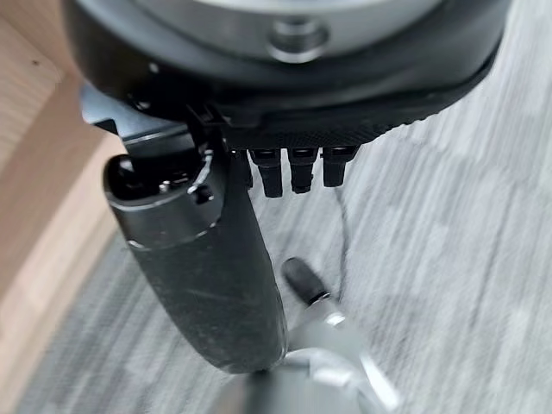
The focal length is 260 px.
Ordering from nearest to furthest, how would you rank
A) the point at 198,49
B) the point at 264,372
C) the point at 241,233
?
the point at 198,49 → the point at 241,233 → the point at 264,372

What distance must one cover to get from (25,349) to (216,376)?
394mm

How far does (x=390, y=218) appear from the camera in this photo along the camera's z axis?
0.579 meters

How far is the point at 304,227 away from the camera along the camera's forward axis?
588 mm

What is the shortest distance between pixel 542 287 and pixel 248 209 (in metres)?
0.733

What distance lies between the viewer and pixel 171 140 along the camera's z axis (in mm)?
63

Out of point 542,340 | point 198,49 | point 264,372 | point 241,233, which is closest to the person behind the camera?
point 198,49

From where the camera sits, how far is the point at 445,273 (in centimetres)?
54.6

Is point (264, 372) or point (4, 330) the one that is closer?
point (264, 372)

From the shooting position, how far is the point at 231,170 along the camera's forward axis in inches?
2.95

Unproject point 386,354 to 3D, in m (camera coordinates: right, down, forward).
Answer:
(0.224, 0.279, 0.516)

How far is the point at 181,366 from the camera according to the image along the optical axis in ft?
1.745

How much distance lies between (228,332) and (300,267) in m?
0.465

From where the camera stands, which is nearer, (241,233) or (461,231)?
(241,233)

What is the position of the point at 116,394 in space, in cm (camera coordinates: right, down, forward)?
(-32.2, 36.9, 52.7)

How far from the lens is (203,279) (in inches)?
3.27

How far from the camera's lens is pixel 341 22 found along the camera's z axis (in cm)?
4.7

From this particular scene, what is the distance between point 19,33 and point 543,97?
1.201 m

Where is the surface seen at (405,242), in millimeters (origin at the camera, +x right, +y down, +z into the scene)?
(287, 62, 565)

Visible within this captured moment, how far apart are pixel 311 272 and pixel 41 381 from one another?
24.38 inches

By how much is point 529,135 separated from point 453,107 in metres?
0.185

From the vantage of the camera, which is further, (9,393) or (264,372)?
(9,393)

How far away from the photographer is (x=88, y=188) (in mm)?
566
